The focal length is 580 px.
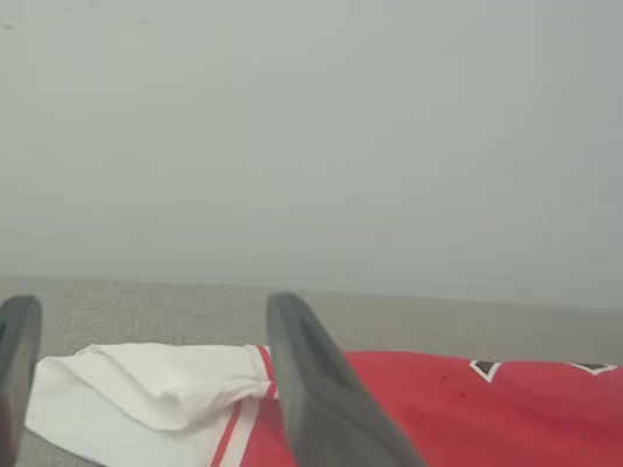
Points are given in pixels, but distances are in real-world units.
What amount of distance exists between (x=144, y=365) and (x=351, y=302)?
0.700 feet

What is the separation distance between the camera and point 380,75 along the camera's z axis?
568mm

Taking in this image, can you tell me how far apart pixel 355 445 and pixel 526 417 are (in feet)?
0.726

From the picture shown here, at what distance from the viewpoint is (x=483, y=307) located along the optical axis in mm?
496

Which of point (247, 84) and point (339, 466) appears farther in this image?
point (247, 84)

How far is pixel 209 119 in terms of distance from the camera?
0.539 meters

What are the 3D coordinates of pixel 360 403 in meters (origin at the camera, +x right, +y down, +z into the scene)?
(0.006, 0.023, 0.081)

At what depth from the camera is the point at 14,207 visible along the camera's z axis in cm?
51.9

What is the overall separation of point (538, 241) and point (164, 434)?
0.542m

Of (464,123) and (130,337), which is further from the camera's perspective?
(464,123)

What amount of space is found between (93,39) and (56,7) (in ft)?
0.129

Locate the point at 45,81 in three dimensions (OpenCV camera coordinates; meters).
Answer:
(-0.237, -0.140, 0.483)

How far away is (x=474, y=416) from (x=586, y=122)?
466 mm

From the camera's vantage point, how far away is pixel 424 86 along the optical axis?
584 mm

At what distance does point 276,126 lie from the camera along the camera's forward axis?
1.840ft

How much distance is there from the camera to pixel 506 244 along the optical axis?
27.04 inches

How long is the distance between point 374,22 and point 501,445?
40.0 centimetres

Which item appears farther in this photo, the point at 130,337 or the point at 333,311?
the point at 333,311

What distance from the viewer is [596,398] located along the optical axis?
269 millimetres

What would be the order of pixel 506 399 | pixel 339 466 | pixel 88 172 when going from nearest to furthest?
pixel 339 466 → pixel 506 399 → pixel 88 172

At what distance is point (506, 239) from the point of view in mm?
684

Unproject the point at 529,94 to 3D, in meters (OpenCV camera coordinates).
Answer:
(0.204, -0.134, 0.619)

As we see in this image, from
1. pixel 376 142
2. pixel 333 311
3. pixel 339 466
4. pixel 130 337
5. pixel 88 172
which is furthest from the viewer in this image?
pixel 376 142
